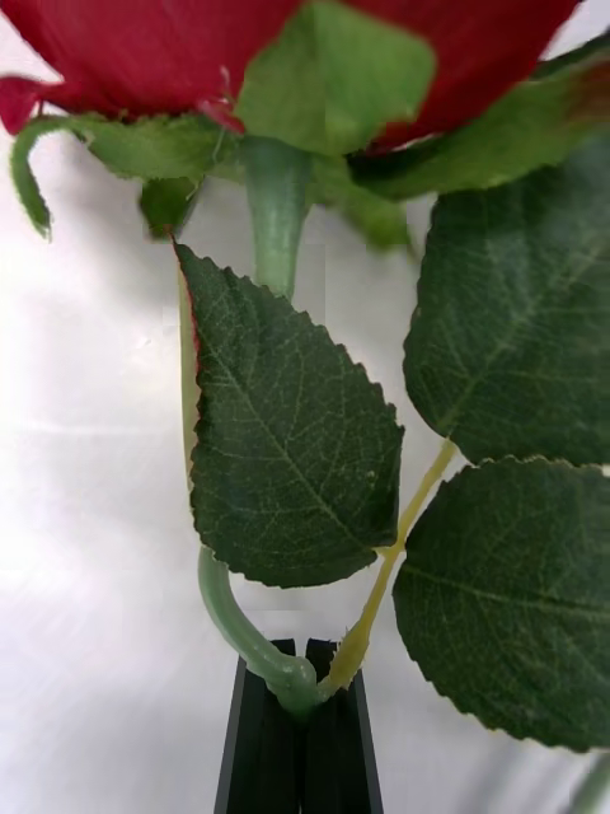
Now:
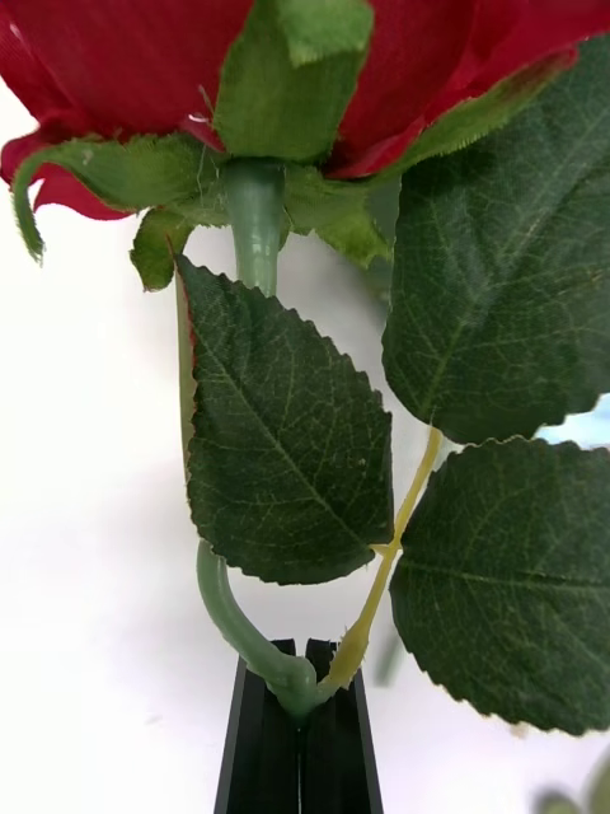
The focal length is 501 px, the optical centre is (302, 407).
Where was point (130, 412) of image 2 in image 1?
[153, 414]
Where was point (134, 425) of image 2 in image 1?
[151, 437]
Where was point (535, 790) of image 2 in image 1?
out of view
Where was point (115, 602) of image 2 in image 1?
[17, 705]
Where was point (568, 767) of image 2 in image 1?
out of view
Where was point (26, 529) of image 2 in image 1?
out of view
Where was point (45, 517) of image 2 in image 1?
out of view
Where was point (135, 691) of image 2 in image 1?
out of view
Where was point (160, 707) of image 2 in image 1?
out of view
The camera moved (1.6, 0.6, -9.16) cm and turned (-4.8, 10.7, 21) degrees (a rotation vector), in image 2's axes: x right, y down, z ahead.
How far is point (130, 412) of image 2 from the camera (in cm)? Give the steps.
Same point in image 1: (153, 414)
Lens distortion: small
Corrected for the turn = (153, 414) rotated by (4.8, -10.7, -21) degrees = (52, 447)
Parallax in x = 52 - 130 = -78 px
Pixels from centre = 52 - 302 = -250 px
Depth = (focal length · move right - pixels from centre · move ahead) / parallax = (501 · 1.6 - (-250) · (-9.16)) / (-78) = (801.6 - 2290) / (-78) = -1488.4 / (-78) = 19.1 cm
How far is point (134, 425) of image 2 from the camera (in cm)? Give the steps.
Same point in image 1: (151, 437)
Lens distortion: small
Corrected for the turn = (151, 437) rotated by (4.8, -10.7, -21) degrees = (60, 470)
Parallax in x = 60 - 134 = -74 px
Pixels from centre = 60 - 302 = -242 px
Depth = (focal length · move right - pixels from centre · move ahead) / parallax = (501 · 1.6 - (-242) · (-9.16)) / (-74) = (801.6 - 2216.72) / (-74) = -1415.12 / (-74) = 19.1 cm
